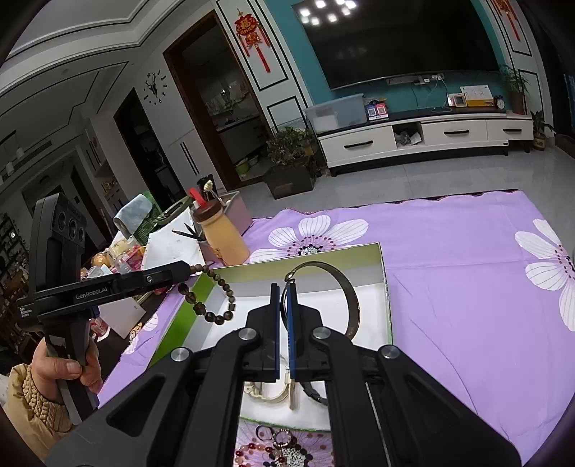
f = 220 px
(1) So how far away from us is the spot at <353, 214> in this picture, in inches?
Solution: ~17.7 inches.
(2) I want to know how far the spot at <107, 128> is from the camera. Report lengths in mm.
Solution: ~2518 millimetres.
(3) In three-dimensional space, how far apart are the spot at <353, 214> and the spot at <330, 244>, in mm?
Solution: ~97 millimetres.
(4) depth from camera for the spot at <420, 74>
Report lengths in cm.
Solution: ~118.9 centimetres.
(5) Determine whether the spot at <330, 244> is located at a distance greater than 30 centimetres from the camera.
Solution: Yes.
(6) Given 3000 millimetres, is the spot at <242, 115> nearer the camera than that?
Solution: No.
